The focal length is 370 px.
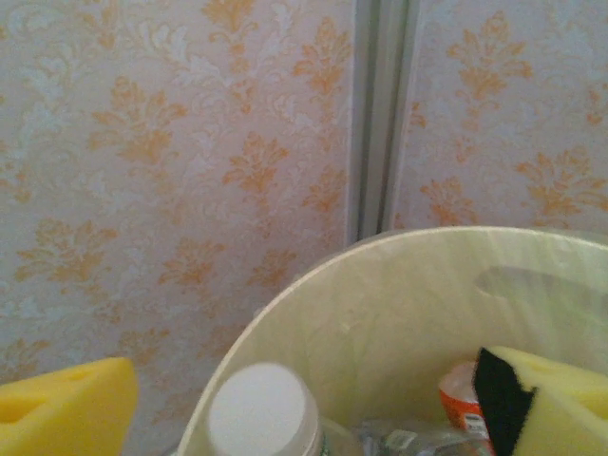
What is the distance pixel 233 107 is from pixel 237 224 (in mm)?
99

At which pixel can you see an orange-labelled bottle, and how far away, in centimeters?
(464, 399), 22.1 centimeters

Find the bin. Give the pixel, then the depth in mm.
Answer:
[380, 304], 211 mm

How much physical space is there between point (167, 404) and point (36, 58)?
0.34 metres

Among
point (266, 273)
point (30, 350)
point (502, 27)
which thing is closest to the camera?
point (502, 27)

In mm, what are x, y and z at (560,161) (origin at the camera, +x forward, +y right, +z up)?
(237, 167, 43)

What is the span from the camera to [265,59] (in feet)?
0.80

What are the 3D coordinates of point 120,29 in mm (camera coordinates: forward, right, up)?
(185, -90, 100)

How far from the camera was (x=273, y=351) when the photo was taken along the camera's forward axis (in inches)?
6.72

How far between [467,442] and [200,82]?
10.21 inches

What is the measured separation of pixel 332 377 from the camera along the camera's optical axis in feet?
0.74

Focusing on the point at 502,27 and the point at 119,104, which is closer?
the point at 119,104

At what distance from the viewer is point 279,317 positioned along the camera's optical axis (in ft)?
0.57

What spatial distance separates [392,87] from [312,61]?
0.236ft

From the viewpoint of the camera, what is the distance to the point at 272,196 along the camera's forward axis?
0.32 metres

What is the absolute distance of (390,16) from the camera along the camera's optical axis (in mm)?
261

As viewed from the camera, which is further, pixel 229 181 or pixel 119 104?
pixel 229 181

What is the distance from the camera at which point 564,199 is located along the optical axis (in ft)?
0.80

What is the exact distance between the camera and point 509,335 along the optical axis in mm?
237

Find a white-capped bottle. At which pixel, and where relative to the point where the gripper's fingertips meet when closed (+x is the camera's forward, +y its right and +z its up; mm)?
(262,414), offset (41, -14, -32)
